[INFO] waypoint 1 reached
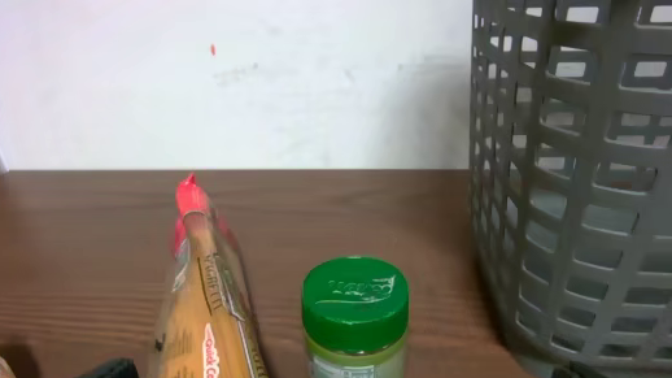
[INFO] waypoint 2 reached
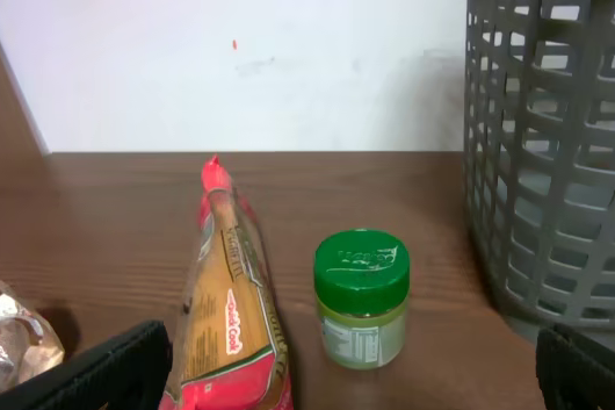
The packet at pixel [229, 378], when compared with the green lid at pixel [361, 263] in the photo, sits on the left.
